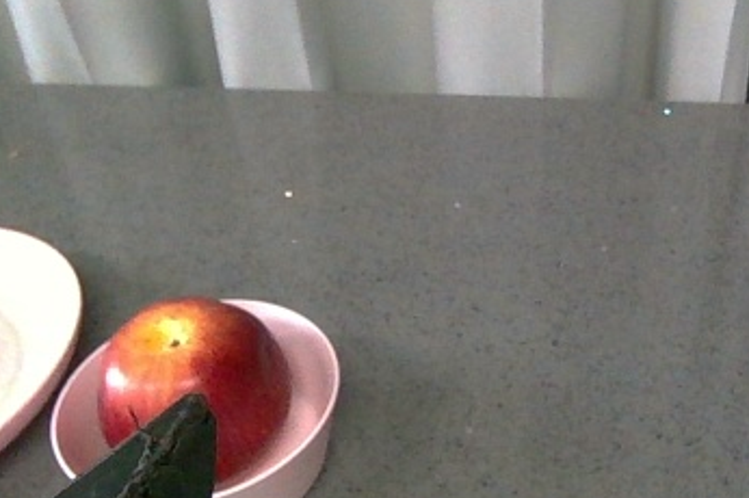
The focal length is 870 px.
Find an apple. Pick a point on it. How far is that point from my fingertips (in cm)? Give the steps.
Where the fingertips would meet: pixel (568, 418), depth ≈ 10.0 cm
Apple: pixel (185, 345), depth ≈ 34.1 cm
Forward = object depth - fingertip depth = 34.1 - 10.0 = 24.1 cm
Right of the fingertips ≈ -13.3 cm
Down from the fingertips ≈ 2.5 cm
Straight-line distance = √(forward² + right² + down²) = √(24.1² + (-13.3)² + 2.5²) = 27.6 cm
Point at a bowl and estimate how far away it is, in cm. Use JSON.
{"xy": [263, 494], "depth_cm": 34.8}
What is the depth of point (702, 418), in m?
0.42
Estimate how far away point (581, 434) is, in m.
0.41
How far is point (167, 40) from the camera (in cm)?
75.5
